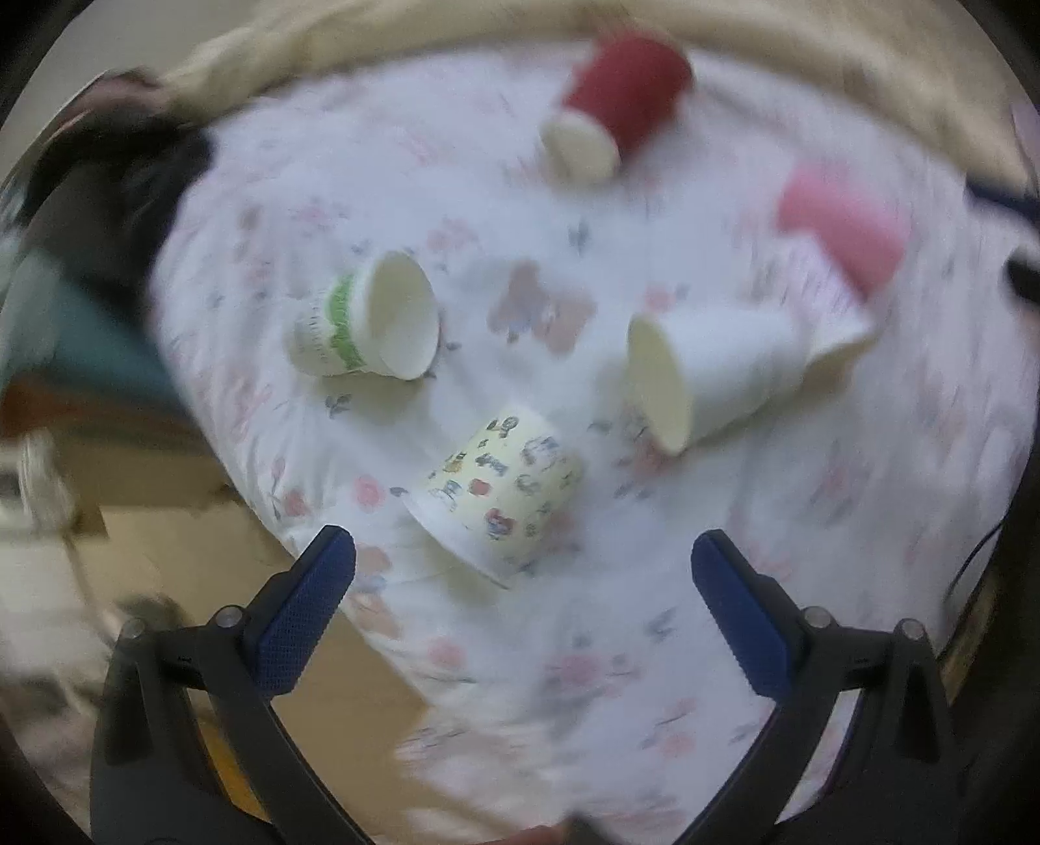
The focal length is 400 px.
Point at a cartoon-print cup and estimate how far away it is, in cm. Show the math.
Position in the image: (501, 494)
Edge pixels: (446, 549), (561, 442)
Apparent size = √((561 − 446)² + (549 − 442)²) = 157 px
Physical size ≈ 6.3 cm
Distance from the camera = focal length × physical size ÷ apparent size = 400 × 6.3 ÷ 157 = 16.1 cm
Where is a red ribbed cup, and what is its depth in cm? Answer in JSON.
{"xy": [618, 98], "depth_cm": 18.2}
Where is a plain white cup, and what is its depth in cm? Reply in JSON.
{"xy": [709, 377], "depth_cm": 12.9}
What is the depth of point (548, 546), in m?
0.19
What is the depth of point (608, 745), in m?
0.16
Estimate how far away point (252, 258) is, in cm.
24.3
